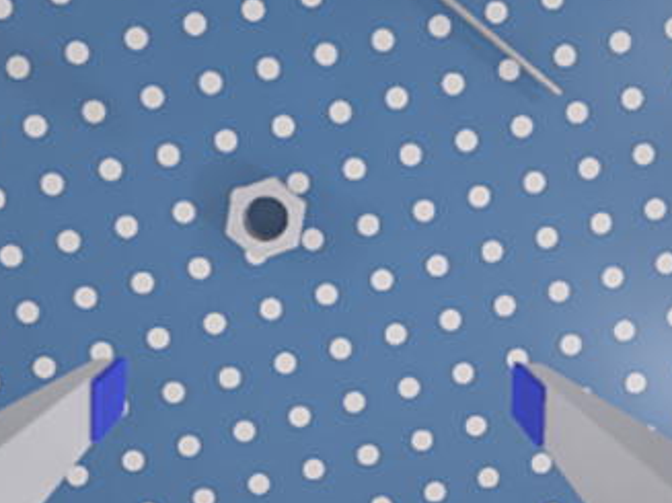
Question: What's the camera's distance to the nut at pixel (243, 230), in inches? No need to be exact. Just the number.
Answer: 9

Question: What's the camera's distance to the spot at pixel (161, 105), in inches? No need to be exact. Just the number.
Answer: 9

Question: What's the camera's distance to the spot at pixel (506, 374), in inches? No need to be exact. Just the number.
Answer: 10

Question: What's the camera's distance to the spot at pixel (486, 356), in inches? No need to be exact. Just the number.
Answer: 10

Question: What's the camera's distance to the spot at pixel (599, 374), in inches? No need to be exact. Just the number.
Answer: 10

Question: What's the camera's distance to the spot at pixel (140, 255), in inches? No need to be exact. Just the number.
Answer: 10

